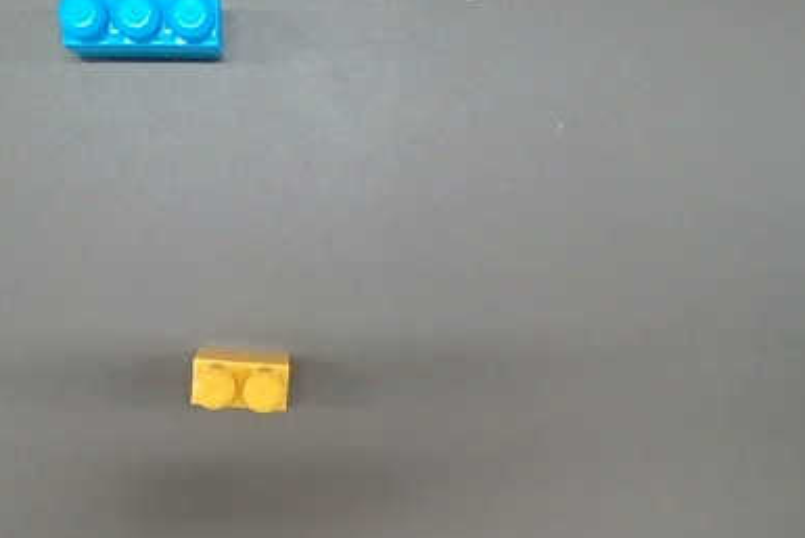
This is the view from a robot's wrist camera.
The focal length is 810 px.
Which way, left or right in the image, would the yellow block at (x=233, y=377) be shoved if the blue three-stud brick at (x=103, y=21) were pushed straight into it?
right
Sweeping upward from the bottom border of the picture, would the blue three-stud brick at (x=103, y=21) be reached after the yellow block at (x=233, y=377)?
yes
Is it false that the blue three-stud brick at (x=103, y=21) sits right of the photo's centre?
yes
